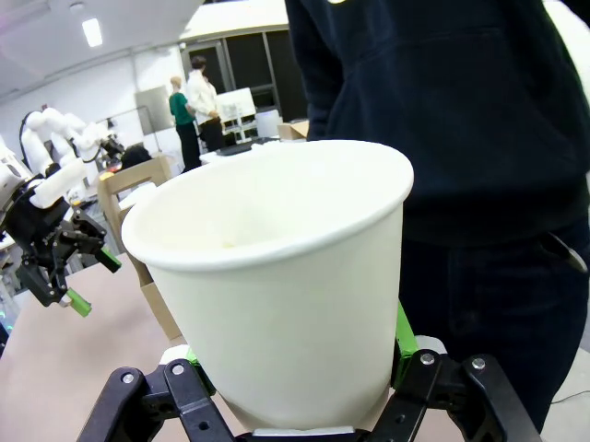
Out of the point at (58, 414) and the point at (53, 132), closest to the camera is the point at (58, 414).
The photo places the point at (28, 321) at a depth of 20.5 in.
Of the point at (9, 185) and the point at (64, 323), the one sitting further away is the point at (64, 323).
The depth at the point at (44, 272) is 13.1 in.
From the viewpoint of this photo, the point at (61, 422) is 11.5 in away.
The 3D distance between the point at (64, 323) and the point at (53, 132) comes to 71.0 in.
